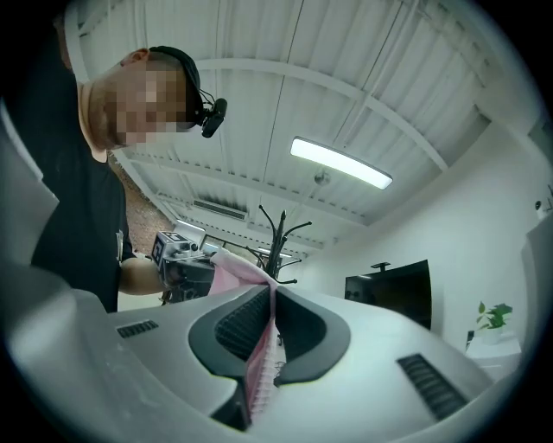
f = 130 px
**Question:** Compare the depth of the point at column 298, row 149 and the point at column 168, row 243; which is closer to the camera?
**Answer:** The point at column 168, row 243 is nearer.

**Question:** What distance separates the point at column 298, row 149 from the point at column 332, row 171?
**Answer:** Roughly 0.82 m.

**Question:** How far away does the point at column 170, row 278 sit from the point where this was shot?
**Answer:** 0.21 m from the camera.

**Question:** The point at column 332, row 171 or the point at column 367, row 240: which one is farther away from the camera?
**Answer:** I think the point at column 367, row 240.

